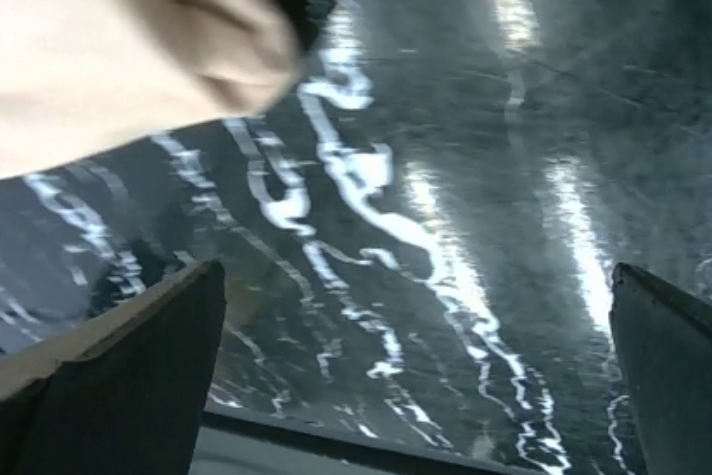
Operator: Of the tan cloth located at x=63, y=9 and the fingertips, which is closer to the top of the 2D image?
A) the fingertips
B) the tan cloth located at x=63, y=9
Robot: B) the tan cloth located at x=63, y=9
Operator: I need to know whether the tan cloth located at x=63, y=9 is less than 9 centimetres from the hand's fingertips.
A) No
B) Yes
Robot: A) No
